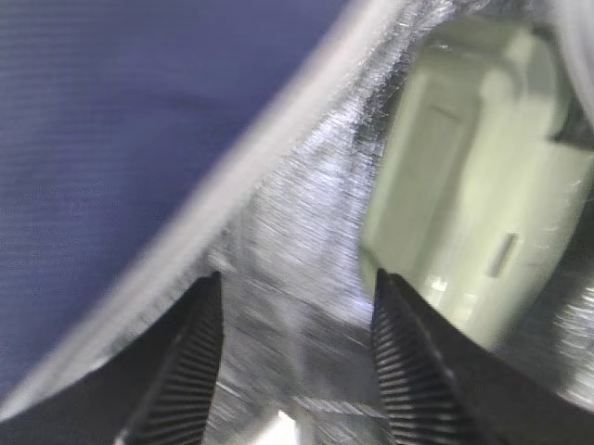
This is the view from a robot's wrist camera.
### Of the two, the point at (393, 295) and the point at (143, 410), which is closest to the camera?
(a) the point at (143, 410) (b) the point at (393, 295)
a

### Of the two, the point at (209, 287) and the point at (76, 413), which is closest to the camera?
(a) the point at (209, 287) (b) the point at (76, 413)
b

### Of the two, the point at (454, 416) and the point at (395, 293), which is closest to the camera?
(a) the point at (454, 416) (b) the point at (395, 293)
a

### how about the point at (99, 418), is it farther than 10 cm from the camera
(a) No (b) Yes
a

